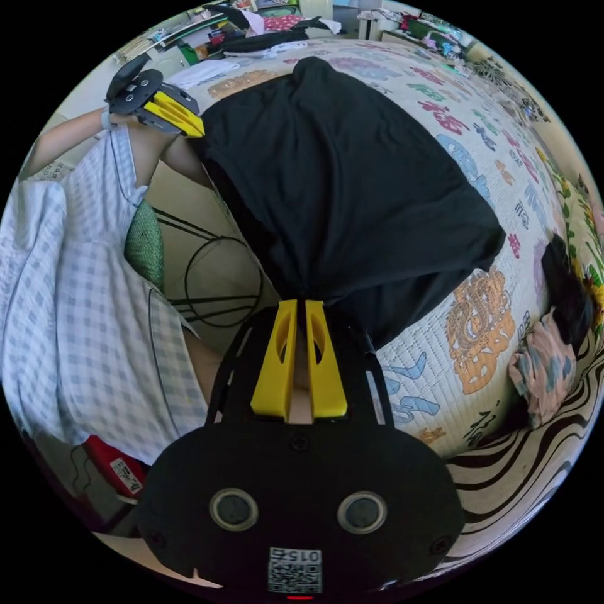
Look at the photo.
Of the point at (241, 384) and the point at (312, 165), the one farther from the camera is the point at (312, 165).
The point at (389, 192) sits 17.6 cm from the camera.
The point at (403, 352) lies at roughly 19.5 cm from the camera.
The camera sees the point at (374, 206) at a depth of 18.0 cm.
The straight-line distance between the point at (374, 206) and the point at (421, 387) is 24.5 cm.
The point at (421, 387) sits 19.7 cm from the camera.
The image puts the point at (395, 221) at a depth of 17.7 cm.
